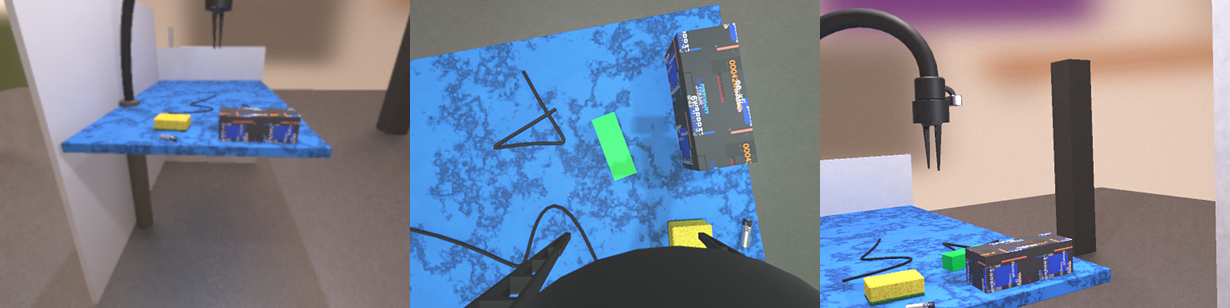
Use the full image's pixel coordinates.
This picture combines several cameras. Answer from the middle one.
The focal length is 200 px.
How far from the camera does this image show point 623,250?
1.219ft

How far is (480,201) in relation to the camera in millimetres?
372

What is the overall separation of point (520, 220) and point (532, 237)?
0.04 meters

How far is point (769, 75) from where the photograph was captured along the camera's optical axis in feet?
3.38

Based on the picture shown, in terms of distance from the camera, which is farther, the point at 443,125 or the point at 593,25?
the point at 593,25

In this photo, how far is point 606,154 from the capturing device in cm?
33.8

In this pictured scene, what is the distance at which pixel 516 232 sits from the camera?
37.2 centimetres

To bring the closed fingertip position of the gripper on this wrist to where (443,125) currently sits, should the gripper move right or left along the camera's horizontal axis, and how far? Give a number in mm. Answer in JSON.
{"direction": "left", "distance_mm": 338}

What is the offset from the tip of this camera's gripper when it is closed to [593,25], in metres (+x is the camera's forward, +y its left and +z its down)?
(0.892, 0.126, -0.727)

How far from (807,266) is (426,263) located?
1.56 meters

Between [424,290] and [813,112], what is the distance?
1613 millimetres

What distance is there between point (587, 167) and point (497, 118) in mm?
193

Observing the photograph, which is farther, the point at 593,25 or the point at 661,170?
the point at 593,25

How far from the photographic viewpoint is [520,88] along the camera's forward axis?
37.2 cm

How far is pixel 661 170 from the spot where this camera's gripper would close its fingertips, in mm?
245

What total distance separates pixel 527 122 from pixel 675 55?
28.5cm

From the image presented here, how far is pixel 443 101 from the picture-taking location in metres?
0.37

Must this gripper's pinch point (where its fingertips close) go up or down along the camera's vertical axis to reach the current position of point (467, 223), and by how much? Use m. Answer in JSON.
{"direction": "down", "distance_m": 0.074}

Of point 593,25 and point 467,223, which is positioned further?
point 593,25

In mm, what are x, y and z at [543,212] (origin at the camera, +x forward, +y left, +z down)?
(365, 134, 109)

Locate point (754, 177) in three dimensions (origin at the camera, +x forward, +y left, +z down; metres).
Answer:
(1.029, -0.731, 0.122)

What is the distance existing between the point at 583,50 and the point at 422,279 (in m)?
0.53

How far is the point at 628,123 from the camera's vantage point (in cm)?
37.2

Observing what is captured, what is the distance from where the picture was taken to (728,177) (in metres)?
0.37

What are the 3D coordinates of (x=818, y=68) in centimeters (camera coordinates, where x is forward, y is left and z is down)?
(102.9, -106.3, -44.7)
